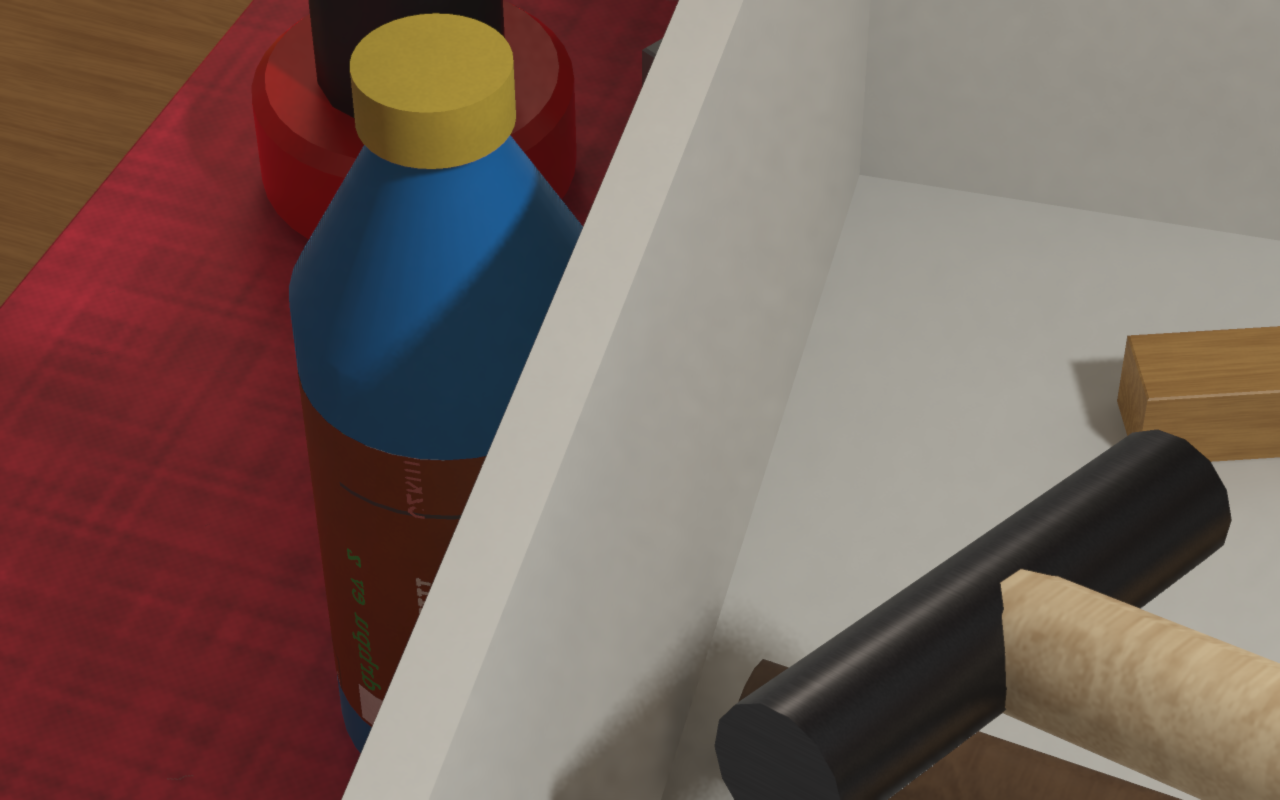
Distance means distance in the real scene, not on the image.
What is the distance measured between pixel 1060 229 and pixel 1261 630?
146 mm

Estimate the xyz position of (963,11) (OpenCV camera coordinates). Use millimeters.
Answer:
(84, -100, 711)

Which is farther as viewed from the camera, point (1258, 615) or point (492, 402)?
point (1258, 615)

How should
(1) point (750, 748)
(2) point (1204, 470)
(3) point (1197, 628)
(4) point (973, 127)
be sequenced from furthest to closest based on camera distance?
(4) point (973, 127)
(3) point (1197, 628)
(2) point (1204, 470)
(1) point (750, 748)

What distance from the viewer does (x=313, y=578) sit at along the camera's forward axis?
65.4 cm

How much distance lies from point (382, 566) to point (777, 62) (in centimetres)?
13.6

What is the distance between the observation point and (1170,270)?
0.727 metres

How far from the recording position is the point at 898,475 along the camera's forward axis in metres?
0.673

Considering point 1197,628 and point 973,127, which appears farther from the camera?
point 973,127

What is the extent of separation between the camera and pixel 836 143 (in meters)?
0.699

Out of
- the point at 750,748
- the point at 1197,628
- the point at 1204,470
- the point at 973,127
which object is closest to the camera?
the point at 750,748

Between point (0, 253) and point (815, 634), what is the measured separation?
119.8cm

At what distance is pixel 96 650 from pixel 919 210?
0.253 m

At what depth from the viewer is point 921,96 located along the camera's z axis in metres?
0.733

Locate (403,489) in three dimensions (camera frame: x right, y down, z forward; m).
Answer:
(-0.046, 0.018, 0.540)

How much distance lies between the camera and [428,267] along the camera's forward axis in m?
0.513

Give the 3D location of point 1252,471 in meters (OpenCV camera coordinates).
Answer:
(0.150, 0.018, 0.673)

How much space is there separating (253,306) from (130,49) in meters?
1.214

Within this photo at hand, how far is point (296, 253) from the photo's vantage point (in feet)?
2.426

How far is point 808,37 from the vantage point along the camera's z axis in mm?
623

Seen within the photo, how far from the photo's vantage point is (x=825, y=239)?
2.330 ft
